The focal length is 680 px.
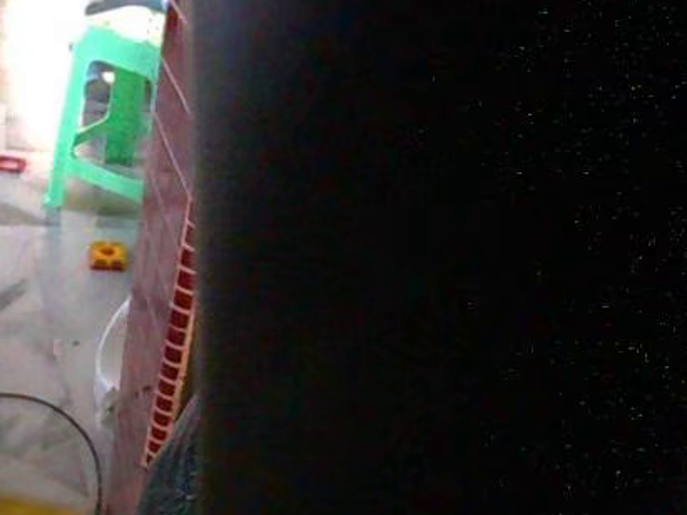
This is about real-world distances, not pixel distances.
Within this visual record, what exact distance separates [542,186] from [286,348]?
25 mm

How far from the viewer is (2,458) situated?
2.915ft

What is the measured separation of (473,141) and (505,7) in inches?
0.41

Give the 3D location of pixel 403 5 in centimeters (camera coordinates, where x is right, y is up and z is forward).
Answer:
(0.5, 1.9, 5.4)

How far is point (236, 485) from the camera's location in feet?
0.201

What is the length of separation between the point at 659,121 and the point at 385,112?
21 mm

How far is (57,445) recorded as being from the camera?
3.045ft

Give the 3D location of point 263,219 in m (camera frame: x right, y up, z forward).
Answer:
(-0.007, 0.003, 0.056)

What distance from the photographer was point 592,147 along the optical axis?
0.056m

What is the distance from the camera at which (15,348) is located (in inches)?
41.52

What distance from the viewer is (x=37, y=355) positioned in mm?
1054

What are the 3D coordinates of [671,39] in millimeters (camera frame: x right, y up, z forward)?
(25, 16, 55)

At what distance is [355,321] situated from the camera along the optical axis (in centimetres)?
5.8

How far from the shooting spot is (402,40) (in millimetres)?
55

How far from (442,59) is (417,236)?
14 millimetres

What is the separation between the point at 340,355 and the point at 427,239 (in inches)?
0.48

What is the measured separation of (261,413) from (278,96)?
0.089 ft

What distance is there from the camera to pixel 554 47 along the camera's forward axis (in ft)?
0.182
